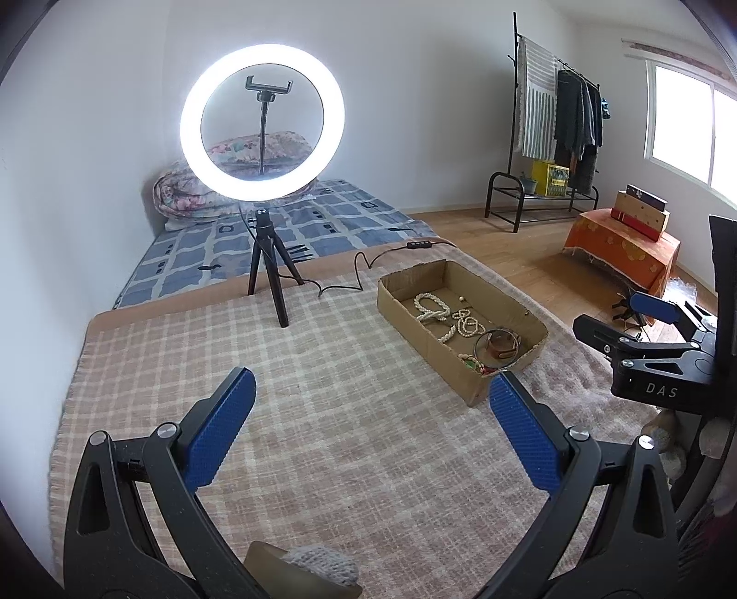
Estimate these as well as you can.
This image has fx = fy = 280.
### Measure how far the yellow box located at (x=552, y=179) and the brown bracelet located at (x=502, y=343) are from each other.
The distance of the yellow box located at (x=552, y=179) from the brown bracelet located at (x=502, y=343) is about 210.3 cm.

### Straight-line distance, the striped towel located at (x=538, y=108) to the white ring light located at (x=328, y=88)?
distance from the striped towel located at (x=538, y=108) to the white ring light located at (x=328, y=88) is roughly 200.5 cm

